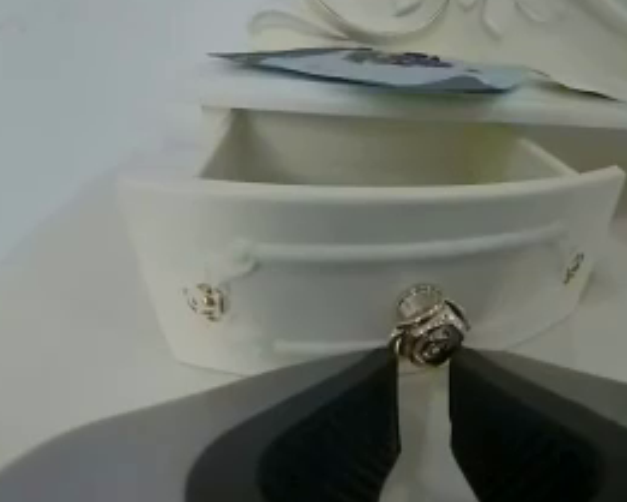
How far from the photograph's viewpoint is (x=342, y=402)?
89 mm

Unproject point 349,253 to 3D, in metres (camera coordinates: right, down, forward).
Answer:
(0.011, 0.001, 0.112)

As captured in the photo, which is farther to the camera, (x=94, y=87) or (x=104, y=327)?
(x=94, y=87)

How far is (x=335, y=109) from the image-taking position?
13.7 centimetres

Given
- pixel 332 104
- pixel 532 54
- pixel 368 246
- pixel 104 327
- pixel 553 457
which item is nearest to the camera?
pixel 553 457

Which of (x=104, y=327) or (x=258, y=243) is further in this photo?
(x=104, y=327)

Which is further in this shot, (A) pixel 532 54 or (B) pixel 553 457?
(A) pixel 532 54

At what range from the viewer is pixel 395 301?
0.119 metres

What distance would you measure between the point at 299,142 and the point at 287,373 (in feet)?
0.391

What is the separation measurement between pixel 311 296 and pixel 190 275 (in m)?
0.042

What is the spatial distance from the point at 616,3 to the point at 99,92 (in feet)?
1.591

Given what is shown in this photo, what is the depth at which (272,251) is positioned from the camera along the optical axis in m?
0.117

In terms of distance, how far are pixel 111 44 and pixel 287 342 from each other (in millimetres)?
343

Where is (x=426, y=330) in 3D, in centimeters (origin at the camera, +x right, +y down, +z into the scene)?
(3.4, 2.6, 11.1)

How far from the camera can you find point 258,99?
142mm

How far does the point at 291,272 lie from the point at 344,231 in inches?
0.88

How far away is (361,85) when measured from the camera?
0.132m

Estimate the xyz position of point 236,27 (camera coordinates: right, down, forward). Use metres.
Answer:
(-0.077, -0.190, 0.288)

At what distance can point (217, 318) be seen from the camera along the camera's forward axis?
5.40 inches

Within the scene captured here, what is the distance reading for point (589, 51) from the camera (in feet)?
0.689

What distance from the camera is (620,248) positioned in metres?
0.185

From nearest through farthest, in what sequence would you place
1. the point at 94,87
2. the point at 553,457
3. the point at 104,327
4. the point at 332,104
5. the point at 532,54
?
1. the point at 553,457
2. the point at 332,104
3. the point at 104,327
4. the point at 532,54
5. the point at 94,87

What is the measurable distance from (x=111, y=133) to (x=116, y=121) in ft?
0.048
